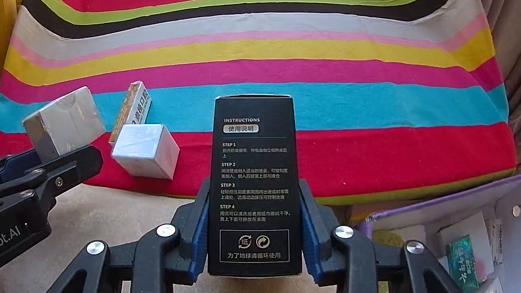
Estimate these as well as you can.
From the camera's viewpoint, the farther of the upright black box at [254, 176] and the gold-and-white carton at [135, 110] is the gold-and-white carton.
The distance between the lens and the small white box at [147, 150] is 18 centimeters.
To fit around the upright black box at [254, 176], the fingers should spread 4 centimeters.
